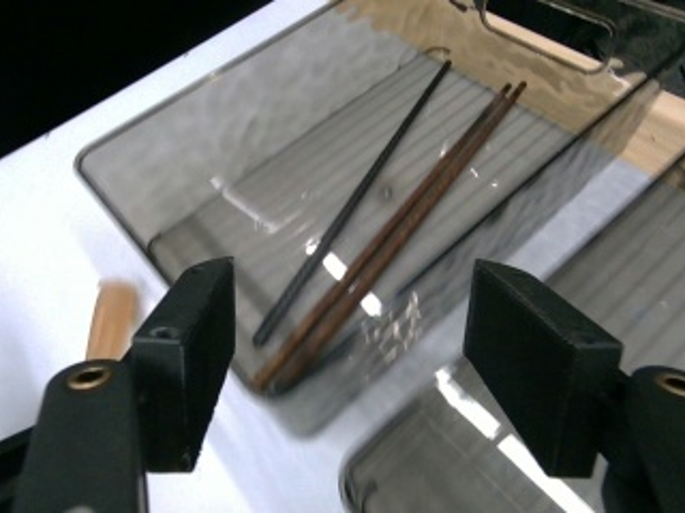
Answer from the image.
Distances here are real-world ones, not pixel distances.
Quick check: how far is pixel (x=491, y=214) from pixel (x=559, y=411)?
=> Approximately 11.0 cm
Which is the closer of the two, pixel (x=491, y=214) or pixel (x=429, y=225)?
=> Pixel (x=491, y=214)
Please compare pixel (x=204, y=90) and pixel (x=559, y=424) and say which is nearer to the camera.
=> Pixel (x=559, y=424)
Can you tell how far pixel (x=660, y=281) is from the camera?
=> Approximately 23.9 cm
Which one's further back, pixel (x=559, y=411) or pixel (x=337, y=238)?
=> Pixel (x=337, y=238)
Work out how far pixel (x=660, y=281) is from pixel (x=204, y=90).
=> Approximately 24.7 cm
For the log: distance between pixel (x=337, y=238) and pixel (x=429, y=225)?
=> Approximately 5.2 cm
